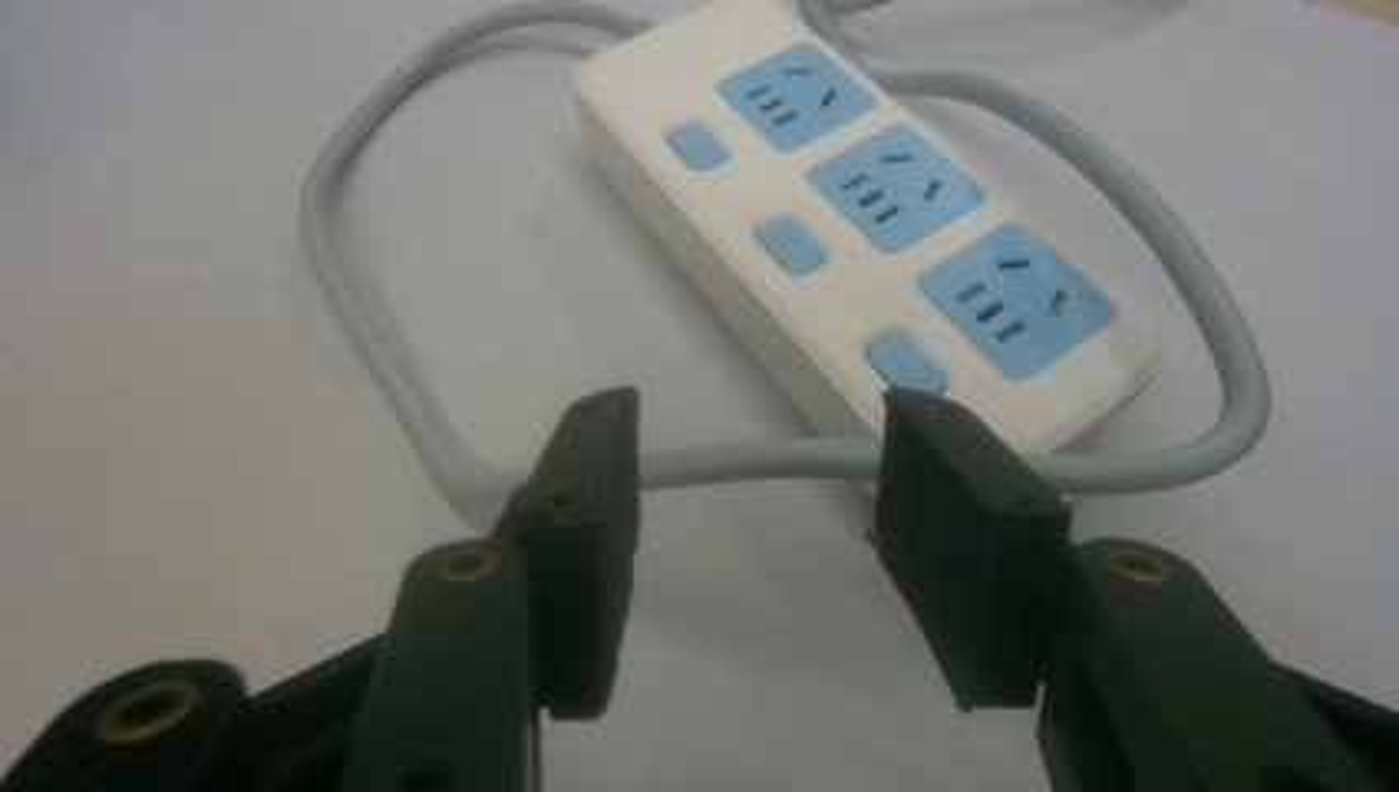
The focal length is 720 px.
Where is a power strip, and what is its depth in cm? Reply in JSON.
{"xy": [876, 272], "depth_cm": 17.0}
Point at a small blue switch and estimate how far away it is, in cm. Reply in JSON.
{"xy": [793, 249], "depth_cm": 17.4}
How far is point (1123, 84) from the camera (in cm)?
24.0
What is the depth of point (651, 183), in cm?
19.0
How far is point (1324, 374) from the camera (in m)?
0.187
